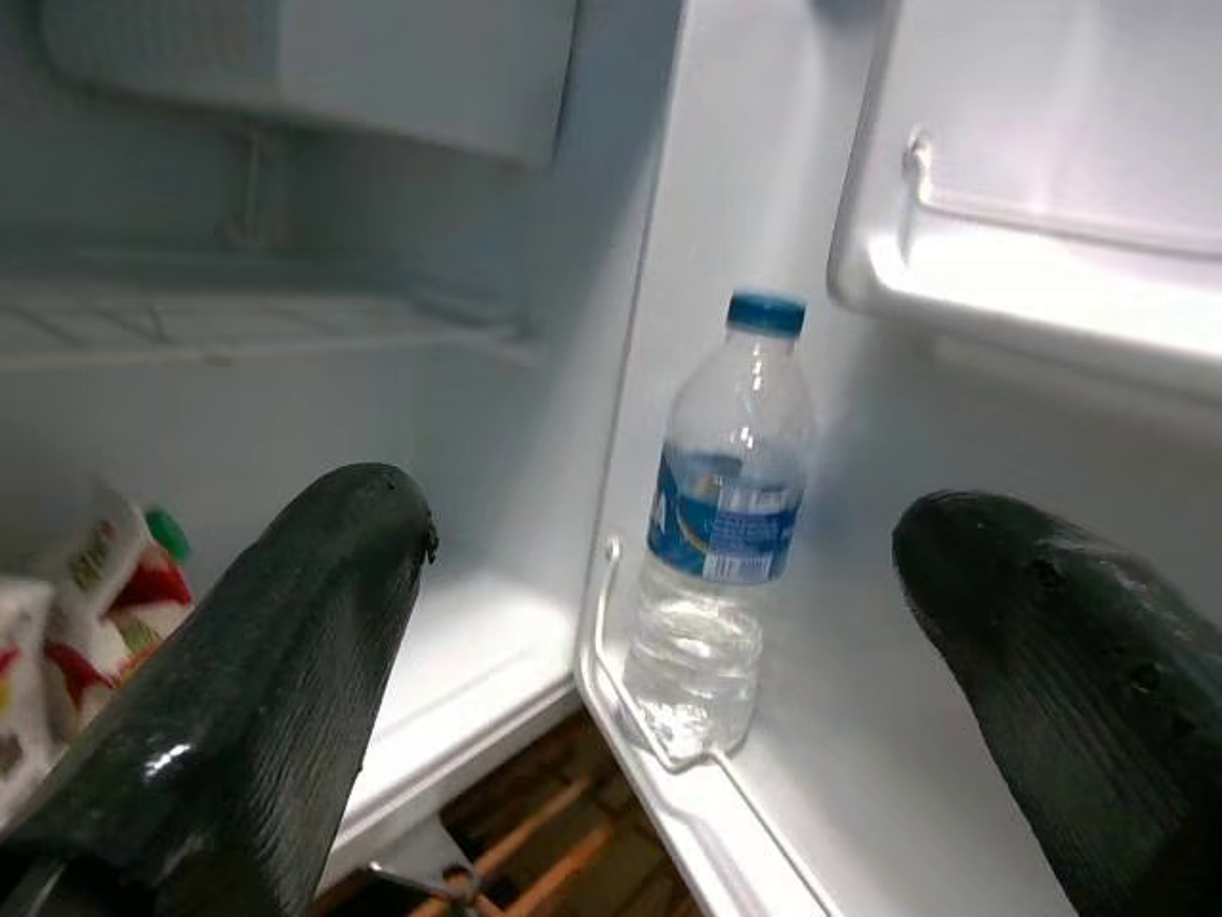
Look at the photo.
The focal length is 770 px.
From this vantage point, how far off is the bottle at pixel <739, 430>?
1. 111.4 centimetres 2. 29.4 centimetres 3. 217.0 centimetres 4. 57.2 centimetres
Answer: 2.
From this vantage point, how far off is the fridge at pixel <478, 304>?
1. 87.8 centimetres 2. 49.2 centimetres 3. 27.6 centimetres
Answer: 2.
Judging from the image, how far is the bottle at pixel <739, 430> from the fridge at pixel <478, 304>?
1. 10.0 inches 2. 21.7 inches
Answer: 1.
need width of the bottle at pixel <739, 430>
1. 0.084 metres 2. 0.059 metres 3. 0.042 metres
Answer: 2.
